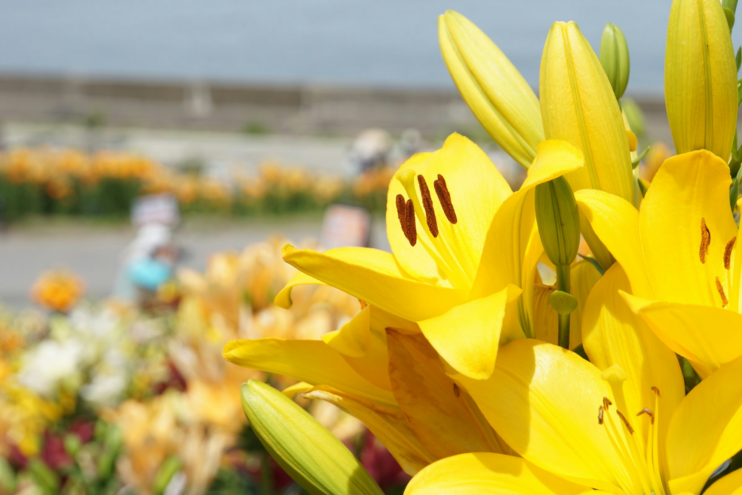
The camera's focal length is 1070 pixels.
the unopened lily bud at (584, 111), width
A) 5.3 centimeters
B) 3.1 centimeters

B

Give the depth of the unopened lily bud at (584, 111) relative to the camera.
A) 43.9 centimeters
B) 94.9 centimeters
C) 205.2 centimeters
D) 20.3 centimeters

A

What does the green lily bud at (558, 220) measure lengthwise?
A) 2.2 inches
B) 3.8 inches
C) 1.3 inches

C

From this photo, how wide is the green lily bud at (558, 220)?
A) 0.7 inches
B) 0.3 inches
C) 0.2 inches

A

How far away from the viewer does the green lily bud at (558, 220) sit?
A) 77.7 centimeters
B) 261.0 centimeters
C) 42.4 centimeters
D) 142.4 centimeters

C

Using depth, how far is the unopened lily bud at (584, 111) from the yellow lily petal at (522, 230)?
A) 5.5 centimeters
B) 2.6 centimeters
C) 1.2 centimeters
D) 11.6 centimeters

A

